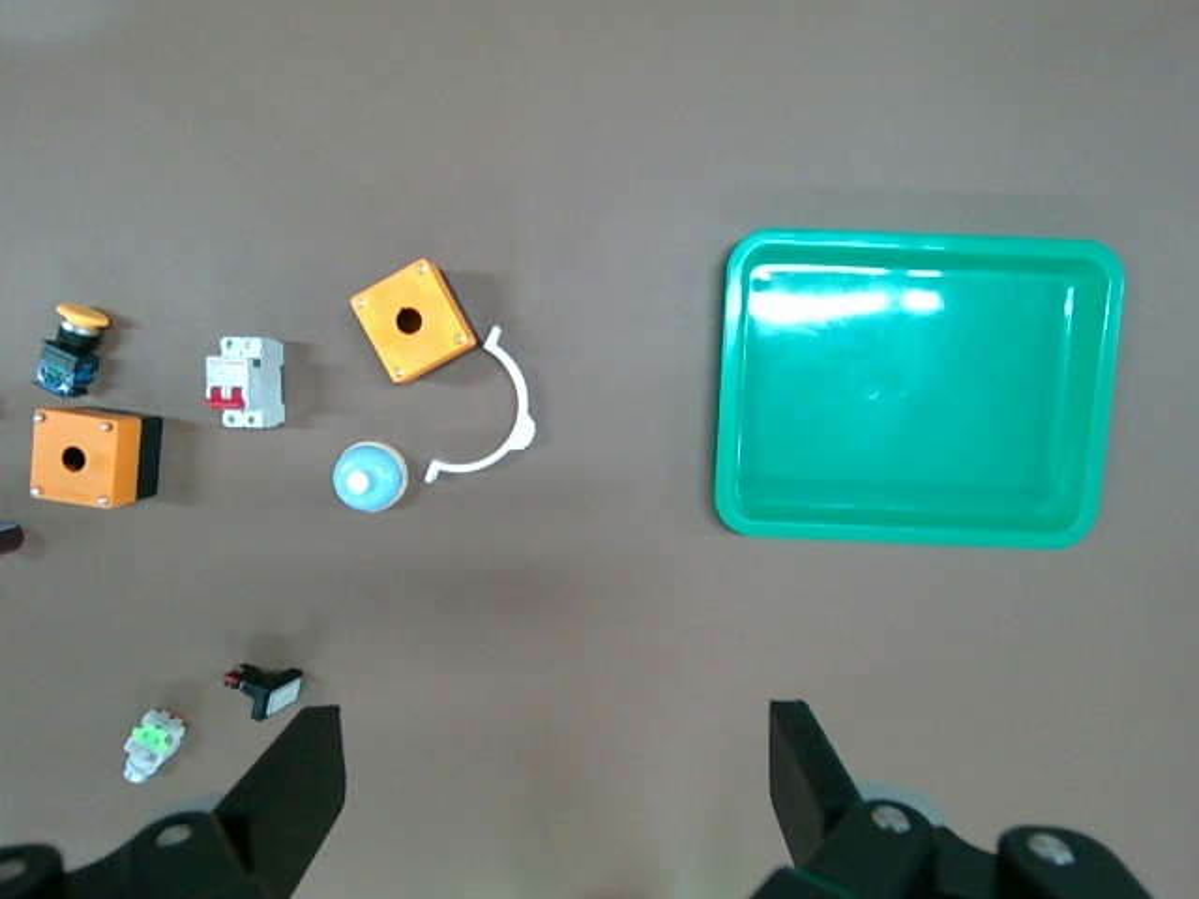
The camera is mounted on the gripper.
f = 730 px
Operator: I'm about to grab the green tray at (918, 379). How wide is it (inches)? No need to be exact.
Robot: 13 inches
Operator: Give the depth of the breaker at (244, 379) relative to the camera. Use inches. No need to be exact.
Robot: 24 inches
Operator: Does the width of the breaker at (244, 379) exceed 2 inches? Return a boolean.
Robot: true
